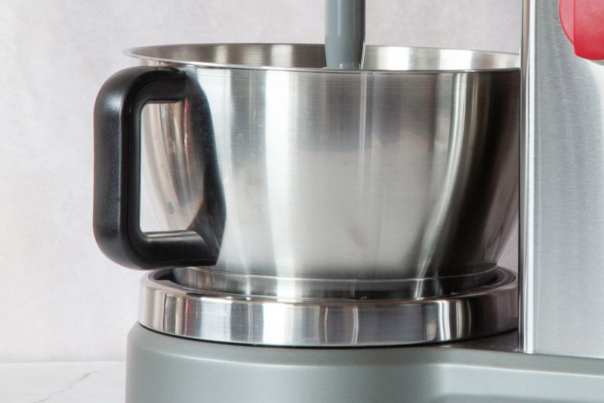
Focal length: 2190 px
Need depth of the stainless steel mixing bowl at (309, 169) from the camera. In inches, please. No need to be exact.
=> approximately 47 inches
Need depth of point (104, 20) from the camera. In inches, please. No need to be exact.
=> approximately 58 inches
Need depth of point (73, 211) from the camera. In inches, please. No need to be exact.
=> approximately 58 inches
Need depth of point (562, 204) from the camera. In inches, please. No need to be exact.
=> approximately 46 inches
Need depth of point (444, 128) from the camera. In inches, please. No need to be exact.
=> approximately 47 inches
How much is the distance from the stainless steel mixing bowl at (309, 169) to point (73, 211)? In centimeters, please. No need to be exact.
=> approximately 35 centimeters
